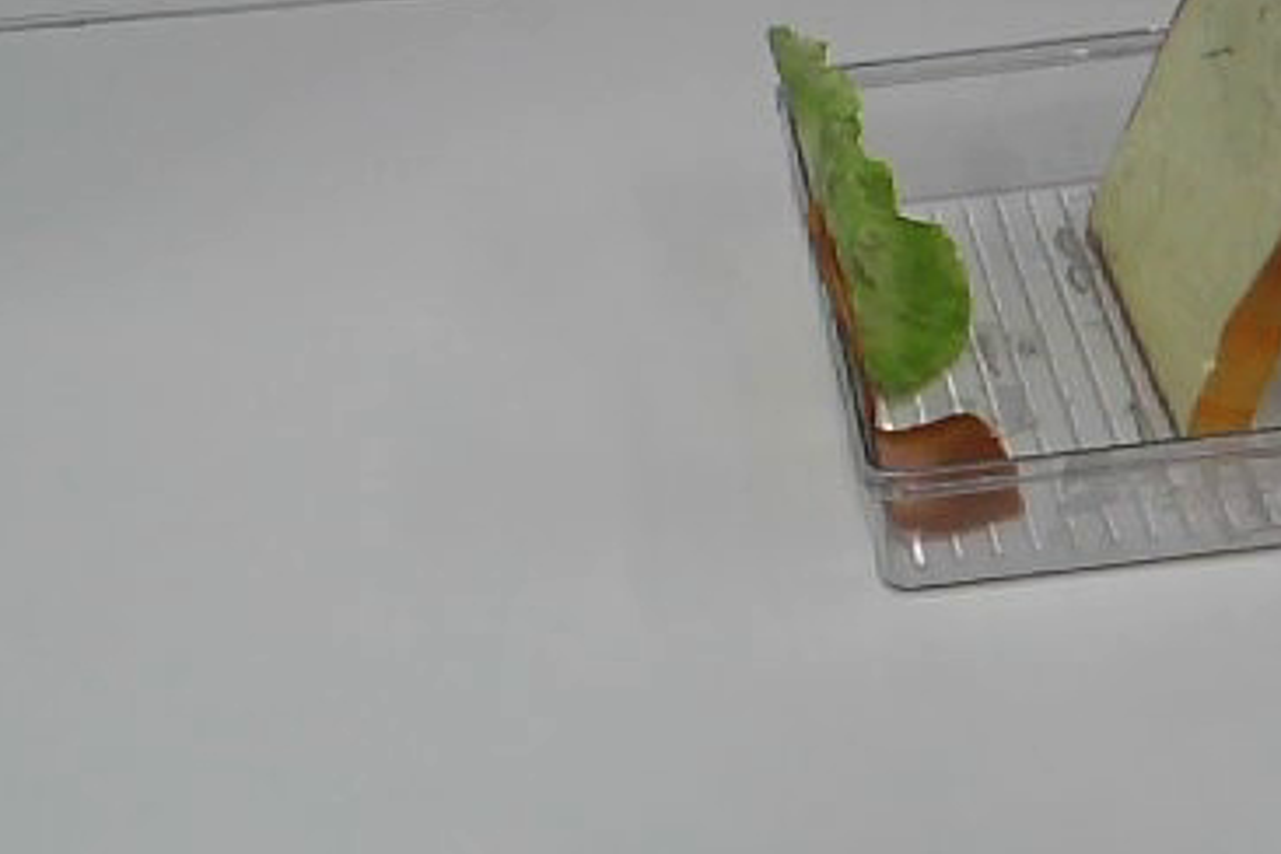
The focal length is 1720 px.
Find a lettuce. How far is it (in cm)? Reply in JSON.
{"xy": [904, 267], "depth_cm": 49.9}
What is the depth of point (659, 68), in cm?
64.8
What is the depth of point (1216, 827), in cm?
42.1
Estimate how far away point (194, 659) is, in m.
0.469
